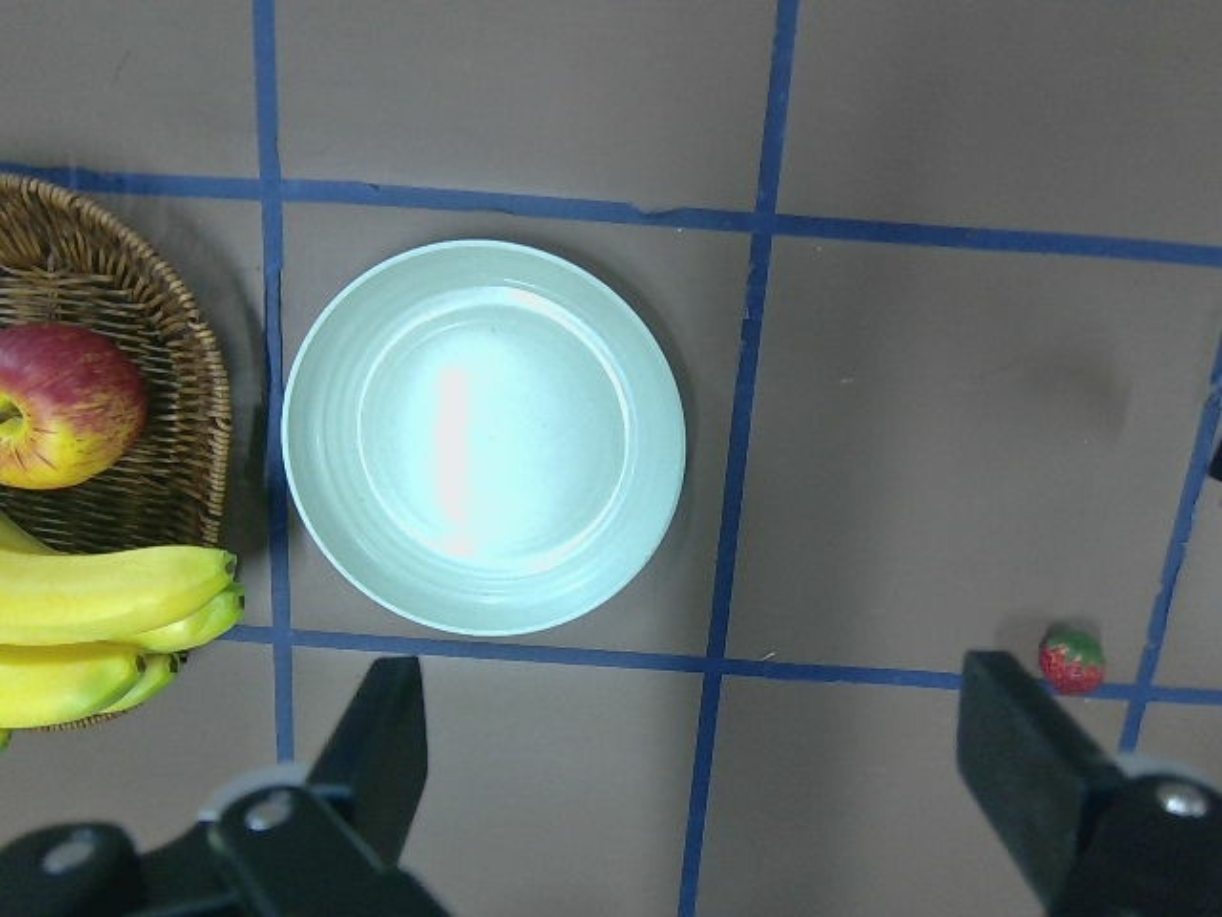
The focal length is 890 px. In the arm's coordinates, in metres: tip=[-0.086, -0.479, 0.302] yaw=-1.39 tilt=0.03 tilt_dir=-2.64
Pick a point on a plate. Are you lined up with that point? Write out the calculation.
Plate: pixel (485, 438)
Going straight down, the gripper lands at: (656, 397)
Error right in the picture ≈ -0.086 m
Error up in the picture ≈ -0.021 m
Picture right, in the arm's axes = (cos(yaw), sin(yaw)) = (cos(-1.39), sin(-1.39)) = (0.180, -0.984)
Picture up, in the arm's axes = (-sin(yaw), cos(yaw)) = (0.984, 0.180)
Move = error right · picture right + error up · picture up = -0.086 · (0.180, -0.984) + (-0.021) · (0.984, 0.180) = (-0.036, 0.081) m
Target = tip + move = (-0.086, -0.479) + (-0.036, 0.081) = (-0.122, -0.398) m
Distance to move = √((-0.036)² + 0.081²) = 0.089 m
Lined up (within 0.02 m)? 0.089 ≥ 0.02, so no
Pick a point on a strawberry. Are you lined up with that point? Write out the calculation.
Strawberry: pixel (1072, 654)
Going straight down, the gripper lands at: (656, 397)
Error right in the picture ≈ 0.215 m
Error up in the picture ≈ -0.140 m
Picture right, in the arm's axes = (cos(yaw), sin(yaw)) = (cos(-1.39), sin(-1.39)) = (0.180, -0.984)
Picture up, in the arm's axes = (-sin(yaw), cos(yaw)) = (0.984, 0.180)
Move = error right · picture right + error up · picture up = 0.215 · (0.180, -0.984) + (-0.140) · (0.984, 0.180) = (-0.099, -0.237) m
Target = tip + move = (-0.086, -0.479) + (-0.099, -0.237) = (-0.185, -0.716) m
Distance to move = √((-0.099)² + (-0.237)²) = 0.257 m
Lined up (within 0.02 m)? 0.257 ≥ 0.02, so no
